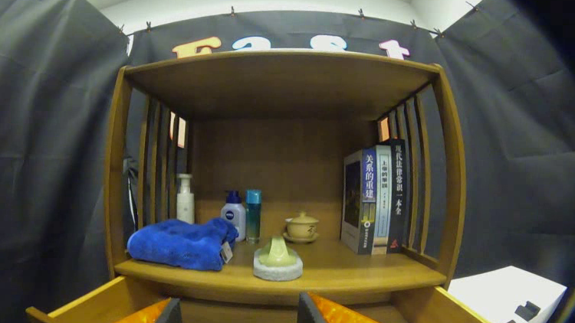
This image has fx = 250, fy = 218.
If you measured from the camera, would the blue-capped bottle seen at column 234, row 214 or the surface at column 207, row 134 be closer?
The blue-capped bottle seen at column 234, row 214, it seems.
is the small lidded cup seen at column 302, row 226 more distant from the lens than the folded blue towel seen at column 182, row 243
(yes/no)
Yes.
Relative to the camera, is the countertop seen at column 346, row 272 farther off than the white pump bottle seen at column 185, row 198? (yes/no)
No.
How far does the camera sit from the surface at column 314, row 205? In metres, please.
0.667 m or so.
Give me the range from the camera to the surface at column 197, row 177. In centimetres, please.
Close to 67.5 cm.
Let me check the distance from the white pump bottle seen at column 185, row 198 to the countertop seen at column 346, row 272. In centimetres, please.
Roughly 41.6 cm in a straight line.
